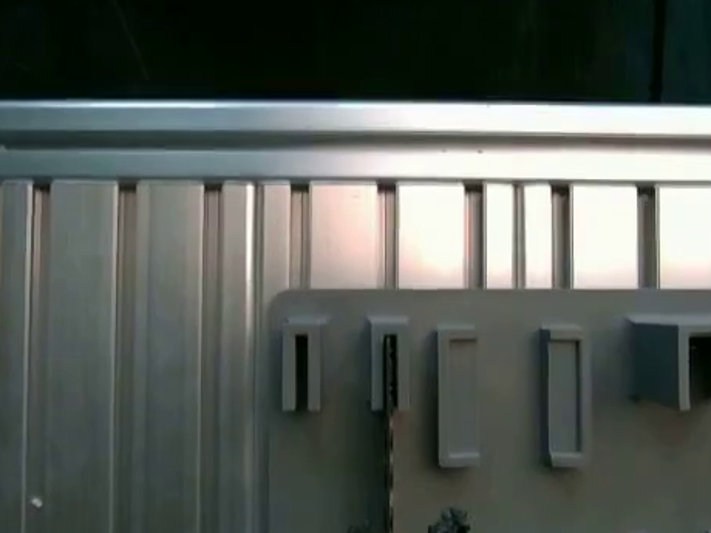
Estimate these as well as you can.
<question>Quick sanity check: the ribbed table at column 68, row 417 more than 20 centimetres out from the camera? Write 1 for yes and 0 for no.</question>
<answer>1</answer>
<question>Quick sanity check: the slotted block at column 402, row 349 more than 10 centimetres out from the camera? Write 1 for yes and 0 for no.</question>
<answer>1</answer>
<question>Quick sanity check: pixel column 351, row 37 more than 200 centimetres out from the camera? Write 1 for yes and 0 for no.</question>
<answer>0</answer>
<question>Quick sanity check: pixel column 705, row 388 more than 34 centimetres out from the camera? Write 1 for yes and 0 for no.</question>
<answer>0</answer>
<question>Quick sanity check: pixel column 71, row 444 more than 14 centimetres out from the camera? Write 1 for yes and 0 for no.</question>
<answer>1</answer>
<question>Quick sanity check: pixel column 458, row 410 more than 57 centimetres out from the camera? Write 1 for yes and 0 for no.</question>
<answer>0</answer>
